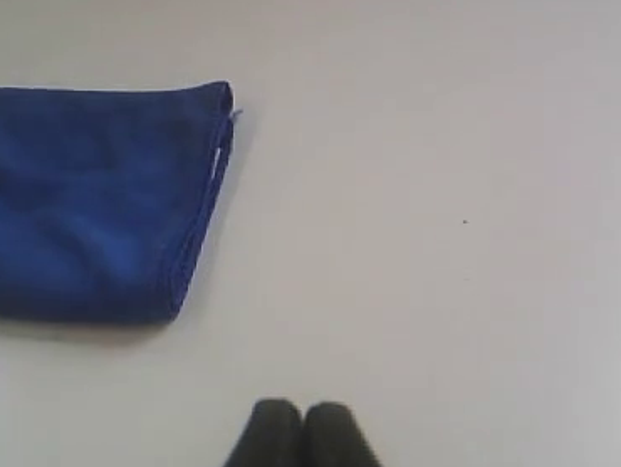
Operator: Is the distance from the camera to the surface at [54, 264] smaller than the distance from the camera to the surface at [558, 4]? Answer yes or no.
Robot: Yes
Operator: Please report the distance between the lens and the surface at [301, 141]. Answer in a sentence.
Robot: The surface at [301, 141] sits 19.6 inches from the camera.
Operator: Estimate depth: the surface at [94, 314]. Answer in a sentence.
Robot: In this image, the depth of the surface at [94, 314] is roughly 15.6 inches.
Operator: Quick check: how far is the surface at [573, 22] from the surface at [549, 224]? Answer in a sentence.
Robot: The distance of the surface at [573, 22] from the surface at [549, 224] is about 7.9 inches.
